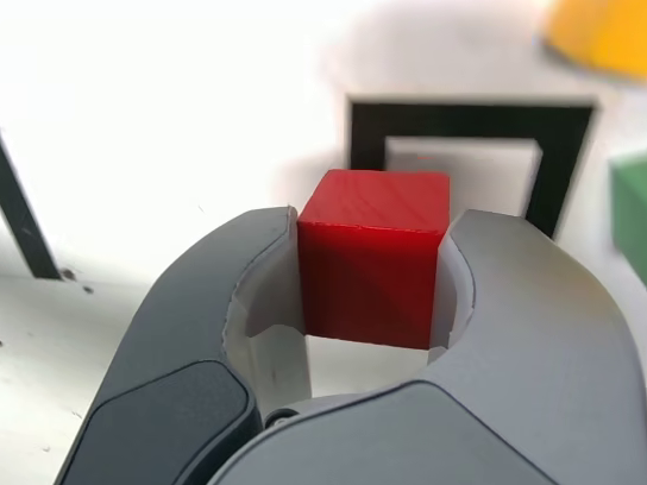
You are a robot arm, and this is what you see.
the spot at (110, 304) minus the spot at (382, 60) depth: 9.2 cm
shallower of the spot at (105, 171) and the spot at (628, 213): The spot at (628, 213)
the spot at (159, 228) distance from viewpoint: 24.1 cm
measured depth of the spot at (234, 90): 19.7 cm
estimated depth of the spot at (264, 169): 21.6 cm
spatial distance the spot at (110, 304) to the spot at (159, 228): 7.3 cm
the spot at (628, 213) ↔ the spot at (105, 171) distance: 23.3 cm
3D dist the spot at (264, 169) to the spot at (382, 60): 7.0 cm
